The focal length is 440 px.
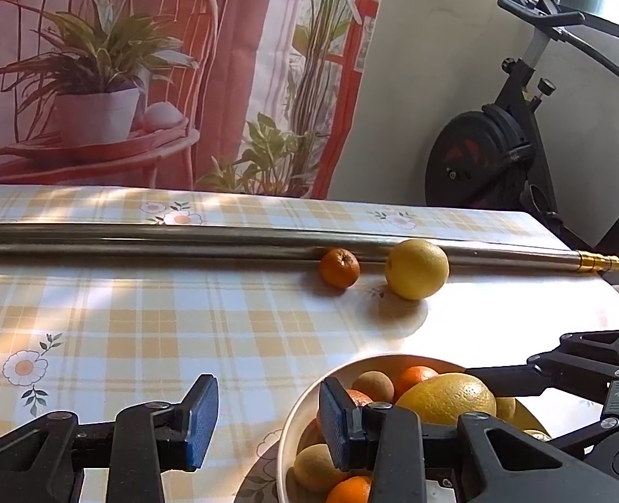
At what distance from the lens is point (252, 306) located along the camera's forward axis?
34.0 cm

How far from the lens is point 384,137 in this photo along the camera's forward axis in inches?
61.23

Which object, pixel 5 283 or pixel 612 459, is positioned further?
pixel 5 283

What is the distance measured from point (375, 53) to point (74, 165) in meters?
1.12

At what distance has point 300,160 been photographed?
3.377ft

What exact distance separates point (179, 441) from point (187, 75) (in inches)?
27.31

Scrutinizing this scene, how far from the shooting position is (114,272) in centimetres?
33.3

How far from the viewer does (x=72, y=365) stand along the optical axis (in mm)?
245

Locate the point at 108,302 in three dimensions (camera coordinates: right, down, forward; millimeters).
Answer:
(-148, 37, 304)

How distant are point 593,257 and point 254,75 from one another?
66.4cm

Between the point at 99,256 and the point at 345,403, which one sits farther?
the point at 99,256

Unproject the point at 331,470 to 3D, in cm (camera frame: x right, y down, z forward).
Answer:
(1.3, 10.8, 20.2)

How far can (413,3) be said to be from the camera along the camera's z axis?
1.32 m

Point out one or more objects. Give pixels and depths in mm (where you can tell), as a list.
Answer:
- exercise bike [539,129]
- checked tabletop [35,307]: 276 mm

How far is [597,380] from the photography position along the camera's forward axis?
17.5 centimetres

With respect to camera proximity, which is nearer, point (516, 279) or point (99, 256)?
point (99, 256)

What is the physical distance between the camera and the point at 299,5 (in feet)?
2.55

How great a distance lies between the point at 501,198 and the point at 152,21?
3.467ft
